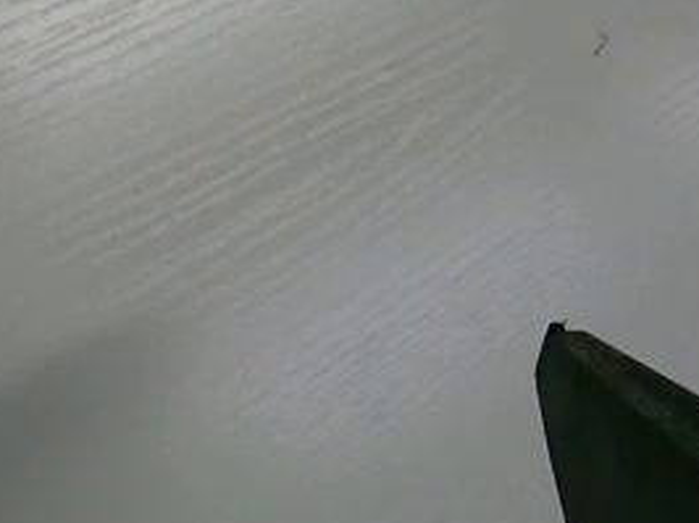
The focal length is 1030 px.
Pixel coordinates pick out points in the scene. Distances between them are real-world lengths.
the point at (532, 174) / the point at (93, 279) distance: 4.9 inches
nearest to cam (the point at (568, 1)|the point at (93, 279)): The point at (93, 279)
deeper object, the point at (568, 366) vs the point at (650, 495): The point at (568, 366)
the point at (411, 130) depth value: 10.5 inches
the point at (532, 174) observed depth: 11.3 inches
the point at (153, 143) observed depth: 9.3 inches
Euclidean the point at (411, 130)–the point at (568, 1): 2.4 inches
